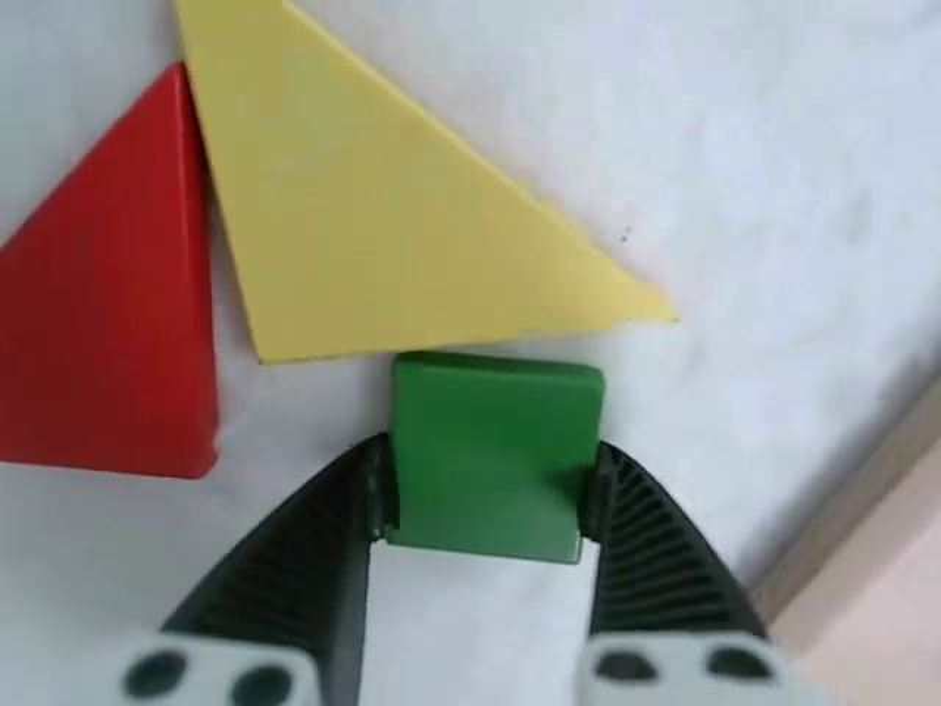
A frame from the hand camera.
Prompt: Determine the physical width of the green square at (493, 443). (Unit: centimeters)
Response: Looks like 3.6 centimeters.

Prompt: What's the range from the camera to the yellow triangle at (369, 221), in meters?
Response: I'd say 0.105 meters.

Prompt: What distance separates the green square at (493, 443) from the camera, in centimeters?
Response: Close to 11.8 centimeters.

